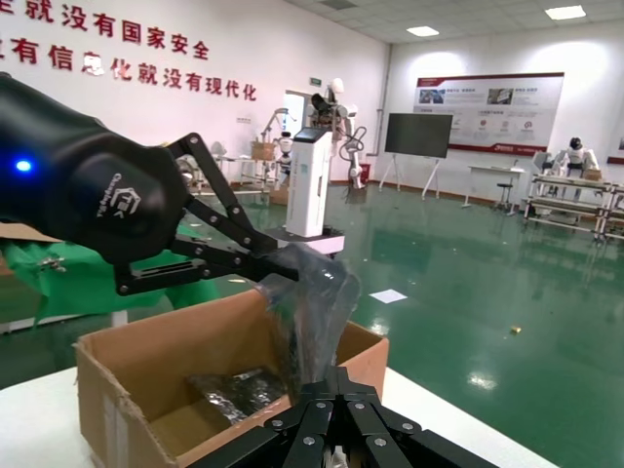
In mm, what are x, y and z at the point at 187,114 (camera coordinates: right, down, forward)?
(-1994, -1924, 6008)

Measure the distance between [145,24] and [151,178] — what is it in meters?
6.437

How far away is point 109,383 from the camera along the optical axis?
0.393 metres

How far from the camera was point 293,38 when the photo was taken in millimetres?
6537

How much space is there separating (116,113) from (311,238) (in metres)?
3.986

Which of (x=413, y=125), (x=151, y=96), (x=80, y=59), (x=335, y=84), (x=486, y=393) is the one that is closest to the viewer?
(x=486, y=393)

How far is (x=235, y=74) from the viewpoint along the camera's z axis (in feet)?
20.392

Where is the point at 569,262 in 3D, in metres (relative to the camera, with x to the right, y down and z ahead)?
(2.858, 0.295, 4.228)

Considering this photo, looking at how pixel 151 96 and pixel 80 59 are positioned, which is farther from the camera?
pixel 151 96

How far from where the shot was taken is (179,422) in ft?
1.835

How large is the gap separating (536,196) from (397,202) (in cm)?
216.6

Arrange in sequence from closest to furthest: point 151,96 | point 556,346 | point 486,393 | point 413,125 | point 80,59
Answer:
point 486,393
point 556,346
point 80,59
point 151,96
point 413,125

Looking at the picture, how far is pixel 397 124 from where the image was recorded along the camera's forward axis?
267.91 inches

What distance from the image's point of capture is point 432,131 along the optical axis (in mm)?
6435

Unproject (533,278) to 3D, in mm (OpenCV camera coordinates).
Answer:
(2101, 401, 3626)

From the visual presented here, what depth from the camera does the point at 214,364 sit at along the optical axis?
2.010 ft

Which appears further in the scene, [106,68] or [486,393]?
[106,68]

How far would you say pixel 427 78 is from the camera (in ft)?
22.599

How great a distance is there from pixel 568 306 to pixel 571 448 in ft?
5.879

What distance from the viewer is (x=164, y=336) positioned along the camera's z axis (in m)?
0.538

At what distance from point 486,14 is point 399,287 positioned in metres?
5.027

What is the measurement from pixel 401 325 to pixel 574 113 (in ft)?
17.111

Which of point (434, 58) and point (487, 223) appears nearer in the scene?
point (487, 223)
